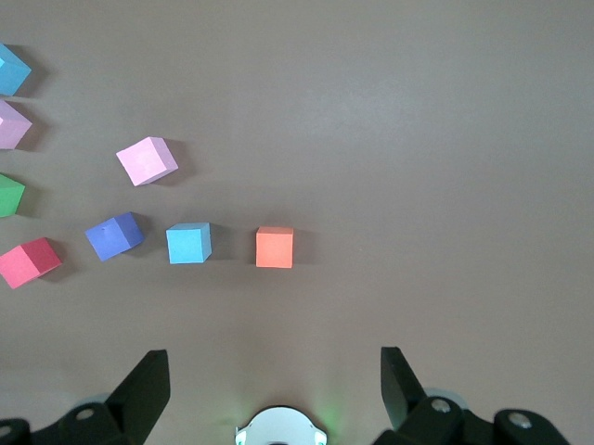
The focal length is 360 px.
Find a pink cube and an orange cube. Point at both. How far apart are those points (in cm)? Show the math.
Pink cube: pixel (147, 161), depth ≈ 58.5 cm
Orange cube: pixel (273, 240), depth ≈ 61.1 cm
Offset across the image ≈ 24.3 cm
Depth offset = 61.1 − 58.5 = 2.6 cm
Straight-line distance = √(offset across the image² + depth offset²) = √(24.3² + 2.6²) = 24.4 cm
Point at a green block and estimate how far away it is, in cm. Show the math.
Position in the image: (11, 189)
Opposite edges: (12, 180), (12, 214)
Size in pixels = 214 − 180 = 34 px
True size ≈ 6.4 cm
Depth = focal length × true size / size in pixels = 360 × 6.4 / 34 = 67.8 cm
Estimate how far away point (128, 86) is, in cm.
61.9
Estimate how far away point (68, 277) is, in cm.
68.5
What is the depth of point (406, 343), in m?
0.712
